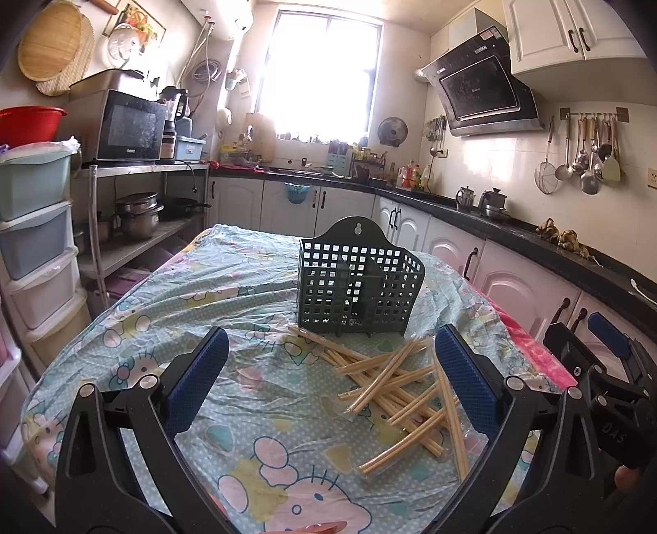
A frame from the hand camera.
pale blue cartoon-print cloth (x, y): (x=172, y=311)
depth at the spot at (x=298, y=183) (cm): 168.8
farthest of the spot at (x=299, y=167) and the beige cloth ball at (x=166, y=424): Not in this picture.
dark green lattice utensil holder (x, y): (x=359, y=287)
